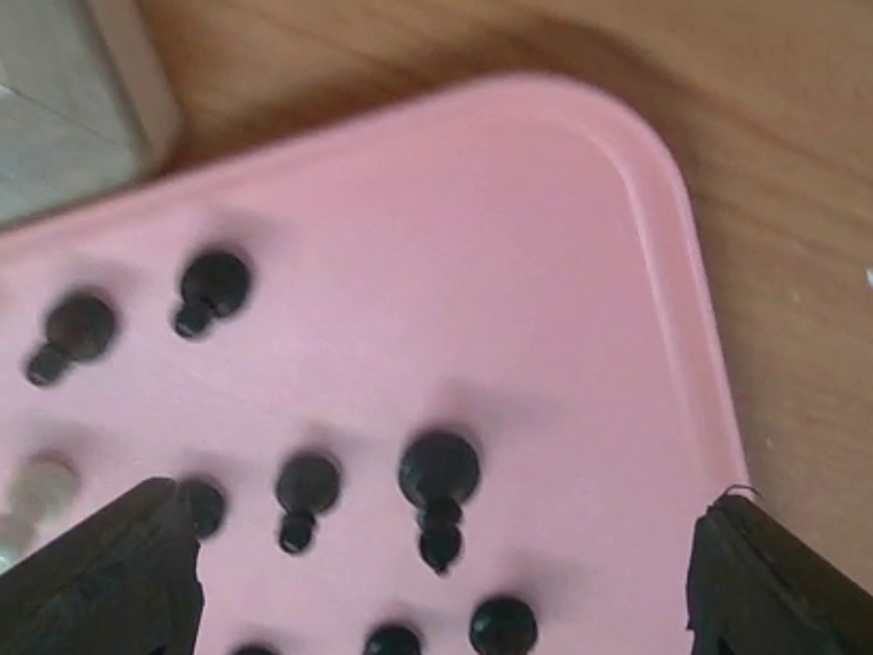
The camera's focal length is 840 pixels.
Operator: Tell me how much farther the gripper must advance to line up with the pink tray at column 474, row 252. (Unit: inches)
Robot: Roughly 4 inches
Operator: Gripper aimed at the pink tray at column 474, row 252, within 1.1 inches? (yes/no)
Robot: Yes
